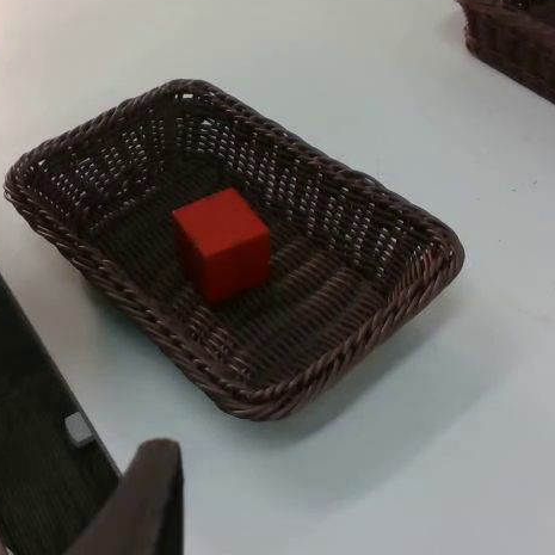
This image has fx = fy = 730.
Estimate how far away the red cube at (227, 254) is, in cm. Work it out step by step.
Physical size ≈ 6.8 cm
Opposite edges: (204, 199), (243, 290)
Size in the image = √((243 − 204)² + (290 − 199)²) = 99 px
Distance from the camera = focal length × physical size ÷ size in the image = 730 × 6.8 ÷ 99 = 50.1 cm
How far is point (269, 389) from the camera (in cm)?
39.2
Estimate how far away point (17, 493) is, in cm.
126.4
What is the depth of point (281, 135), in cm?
54.7
